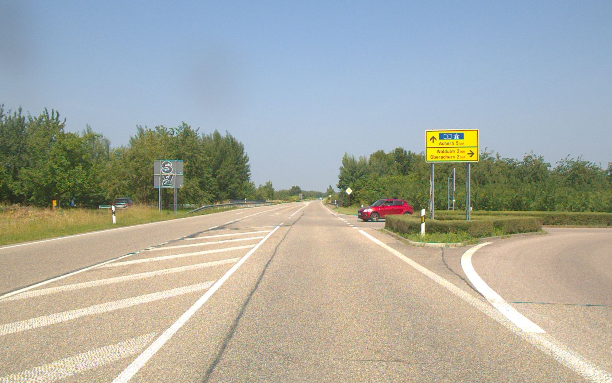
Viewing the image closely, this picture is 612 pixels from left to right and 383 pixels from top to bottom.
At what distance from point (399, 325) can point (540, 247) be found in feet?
45.7

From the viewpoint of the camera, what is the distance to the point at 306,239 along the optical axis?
22.4 meters

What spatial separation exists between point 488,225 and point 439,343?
17.4 m

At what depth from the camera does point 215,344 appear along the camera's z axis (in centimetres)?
632

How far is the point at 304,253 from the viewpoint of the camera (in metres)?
16.7

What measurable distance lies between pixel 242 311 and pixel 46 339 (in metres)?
2.60

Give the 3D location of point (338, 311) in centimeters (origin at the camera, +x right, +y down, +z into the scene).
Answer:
(45, 157, 817)

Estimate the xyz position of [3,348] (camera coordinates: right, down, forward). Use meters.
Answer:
(-3.04, 1.50, 6.02)

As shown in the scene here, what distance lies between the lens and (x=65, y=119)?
5456cm

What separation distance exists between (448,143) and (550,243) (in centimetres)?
601

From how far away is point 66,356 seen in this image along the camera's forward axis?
18.9ft

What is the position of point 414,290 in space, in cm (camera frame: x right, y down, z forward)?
(183, 159, 998)

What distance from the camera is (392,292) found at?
386 inches

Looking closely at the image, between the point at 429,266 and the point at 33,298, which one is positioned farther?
the point at 429,266

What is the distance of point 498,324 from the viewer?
747 centimetres

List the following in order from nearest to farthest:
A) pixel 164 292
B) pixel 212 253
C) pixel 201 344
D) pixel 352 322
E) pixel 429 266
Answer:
1. pixel 201 344
2. pixel 352 322
3. pixel 164 292
4. pixel 429 266
5. pixel 212 253

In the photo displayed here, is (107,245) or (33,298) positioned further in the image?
(107,245)

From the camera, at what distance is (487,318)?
7.72m

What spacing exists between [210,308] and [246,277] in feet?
10.8

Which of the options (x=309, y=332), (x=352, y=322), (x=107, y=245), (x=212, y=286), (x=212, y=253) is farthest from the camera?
(x=107, y=245)

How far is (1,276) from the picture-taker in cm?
1148

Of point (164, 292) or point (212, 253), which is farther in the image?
point (212, 253)

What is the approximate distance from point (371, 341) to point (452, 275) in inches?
238
